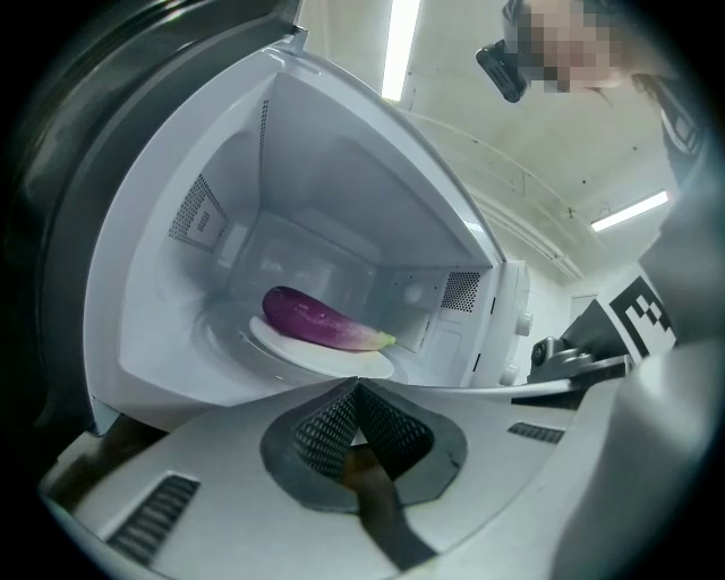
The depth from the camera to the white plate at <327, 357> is 14.9 cm.
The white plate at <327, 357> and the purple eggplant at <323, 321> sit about 3.5 cm from each other.
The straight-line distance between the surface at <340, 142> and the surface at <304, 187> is 9.6 cm.
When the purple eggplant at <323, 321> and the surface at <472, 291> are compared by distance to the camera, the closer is the purple eggplant at <323, 321>.
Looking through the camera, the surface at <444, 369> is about 19.3 cm away.
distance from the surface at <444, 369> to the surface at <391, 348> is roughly 9.7 cm
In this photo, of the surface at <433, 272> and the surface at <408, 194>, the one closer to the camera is the surface at <408, 194>.
